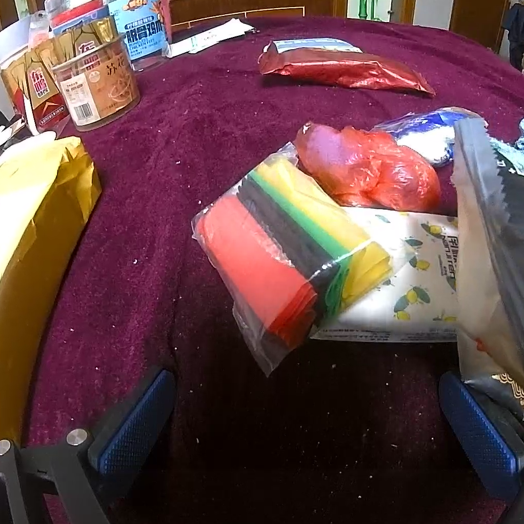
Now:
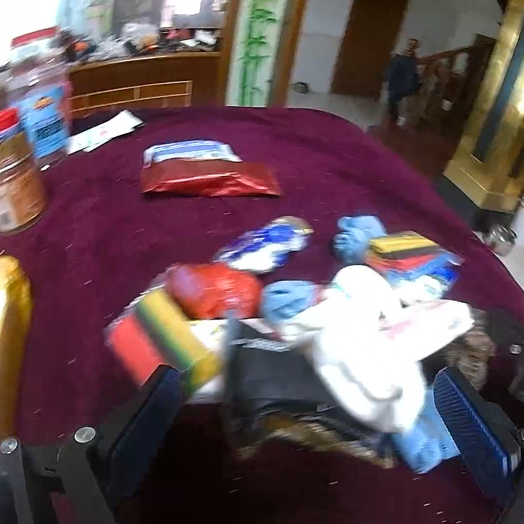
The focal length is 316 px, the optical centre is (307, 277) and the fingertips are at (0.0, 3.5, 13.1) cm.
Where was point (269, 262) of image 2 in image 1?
[442, 150]
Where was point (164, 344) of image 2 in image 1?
[295, 226]
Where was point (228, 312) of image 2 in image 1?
[392, 198]
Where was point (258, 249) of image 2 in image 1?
[427, 131]
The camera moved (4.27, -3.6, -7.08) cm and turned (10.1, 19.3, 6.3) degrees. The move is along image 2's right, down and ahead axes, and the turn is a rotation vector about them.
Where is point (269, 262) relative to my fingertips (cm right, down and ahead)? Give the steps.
Match in image 1: (442, 150)
Lens distortion: too large to triangulate
Estimated depth ≈ 25.9 cm
Right of the camera = (x - centre x) * depth / focal length = (269 - 307) * 25.9 / 316 = -3.1 cm
Down from the camera = (y - centre y) * depth / focal length = (262 - 277) * 25.9 / 316 = -1.2 cm
From the fingertips = (right, down, depth) - fingertips = (-3.1, -1.2, 25.9) - (0.0, 3.5, 13.1) = (-3.1, -4.7, 12.8) cm
Is that point where the fingertips would close? no
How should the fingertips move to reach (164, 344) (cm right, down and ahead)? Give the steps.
Match in image 1: (295, 226)
Lens distortion: too large to triangulate
Estimated depth ≈ 17.2 cm
Right of the camera ≈ -8.6 cm
Down from the camera ≈ 4.0 cm
From the fingertips = (right, down, depth) - fingertips = (-8.6, 4.0, 17.2) - (0.0, 3.5, 13.1) = (-8.6, 0.5, 4.1) cm
Is that point where the fingertips would close? no
